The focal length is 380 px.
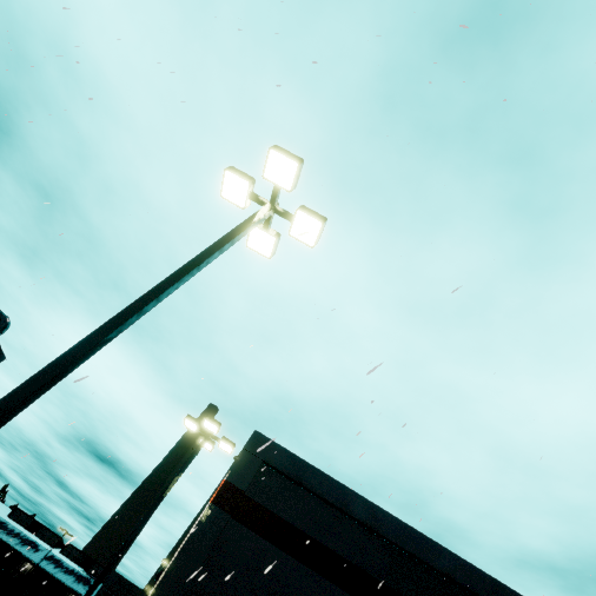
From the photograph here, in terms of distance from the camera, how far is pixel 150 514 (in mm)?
13025

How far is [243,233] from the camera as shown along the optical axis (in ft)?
24.2

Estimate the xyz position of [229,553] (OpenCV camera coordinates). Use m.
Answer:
(-2.48, 9.10, 12.85)

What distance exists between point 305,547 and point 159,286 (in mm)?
12706

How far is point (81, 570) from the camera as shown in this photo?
63609 millimetres

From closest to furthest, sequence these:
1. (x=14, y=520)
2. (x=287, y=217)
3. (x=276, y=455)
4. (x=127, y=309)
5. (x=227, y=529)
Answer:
(x=127, y=309)
(x=287, y=217)
(x=227, y=529)
(x=276, y=455)
(x=14, y=520)

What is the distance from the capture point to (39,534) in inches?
2638

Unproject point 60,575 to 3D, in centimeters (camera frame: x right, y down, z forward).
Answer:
(-3810, 4443, 5789)

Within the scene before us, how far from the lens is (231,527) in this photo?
13.5 metres

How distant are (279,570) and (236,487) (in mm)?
3303

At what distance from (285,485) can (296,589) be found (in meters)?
3.57

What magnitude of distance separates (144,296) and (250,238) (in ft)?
12.8

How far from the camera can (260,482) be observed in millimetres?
14907

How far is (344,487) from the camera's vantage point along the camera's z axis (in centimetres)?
1548

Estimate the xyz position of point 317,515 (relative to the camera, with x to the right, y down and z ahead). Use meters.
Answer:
(0.77, 8.78, 14.60)

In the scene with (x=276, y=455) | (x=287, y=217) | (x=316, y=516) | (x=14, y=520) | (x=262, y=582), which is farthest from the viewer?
(x=14, y=520)

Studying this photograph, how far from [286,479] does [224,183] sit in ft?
40.1

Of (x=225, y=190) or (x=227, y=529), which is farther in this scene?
(x=227, y=529)

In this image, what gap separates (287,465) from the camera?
50.7 ft

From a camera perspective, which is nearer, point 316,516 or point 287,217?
point 287,217

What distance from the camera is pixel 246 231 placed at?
748cm

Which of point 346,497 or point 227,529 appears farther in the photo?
point 346,497

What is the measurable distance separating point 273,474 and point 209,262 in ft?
38.8
